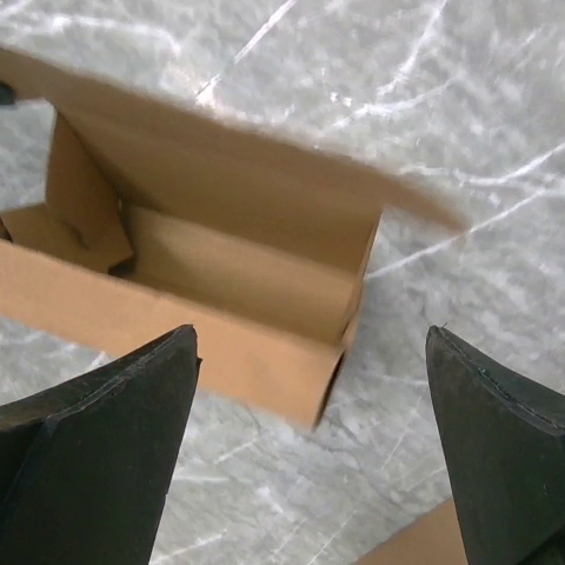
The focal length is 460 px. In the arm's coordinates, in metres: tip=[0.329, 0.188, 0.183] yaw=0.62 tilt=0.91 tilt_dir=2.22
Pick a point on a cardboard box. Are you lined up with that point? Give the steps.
Cardboard box: at (180, 217)
Going straight down, the gripper lands at: (331, 315)
Error right in the image ~ -0.101 m
Error up in the image ~ 0.066 m
Image right, in the arm's axes = (cos(yaw), sin(yaw)) = (cos(0.62), sin(0.62)) = (0.814, 0.581)
Image up, in the arm's axes = (-sin(yaw), cos(yaw)) = (-0.581, 0.814)
Move = error right * image right + error up * image up = -0.101 * (0.814, 0.581) + 0.066 * (-0.581, 0.814) = (-0.121, -0.005) m
Target = tip + move = (0.329, 0.188) + (-0.121, -0.005) = (0.208, 0.183) m
Distance to move = sqrt((-0.121)**2 + (-0.005)**2) = 0.121 m
Lined up (within 0.02 m)? 0.121 >= 0.02, so no
